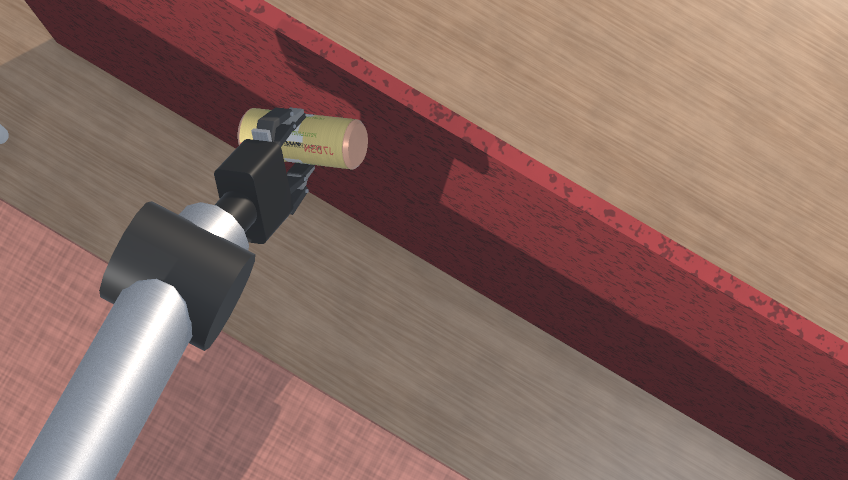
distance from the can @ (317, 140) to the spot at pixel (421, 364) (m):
1.13
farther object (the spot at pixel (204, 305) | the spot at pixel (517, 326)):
spot at pixel (517, 326)
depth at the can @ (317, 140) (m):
2.11
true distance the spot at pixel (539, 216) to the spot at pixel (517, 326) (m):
1.00
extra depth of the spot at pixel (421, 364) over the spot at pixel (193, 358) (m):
0.88
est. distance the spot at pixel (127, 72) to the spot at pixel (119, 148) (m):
0.18
